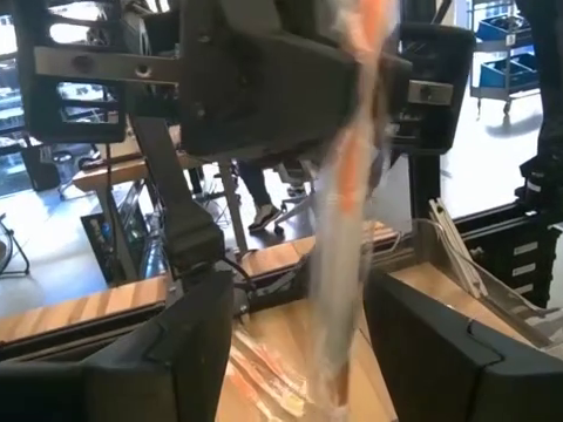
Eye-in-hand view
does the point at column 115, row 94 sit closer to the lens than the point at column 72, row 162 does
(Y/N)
Y
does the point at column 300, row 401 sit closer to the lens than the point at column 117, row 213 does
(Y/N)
Y
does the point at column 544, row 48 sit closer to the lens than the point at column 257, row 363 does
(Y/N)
N
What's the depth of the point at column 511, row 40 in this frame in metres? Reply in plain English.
3.892 metres.
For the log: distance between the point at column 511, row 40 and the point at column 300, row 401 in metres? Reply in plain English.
Roughly 4.607 metres in a straight line.
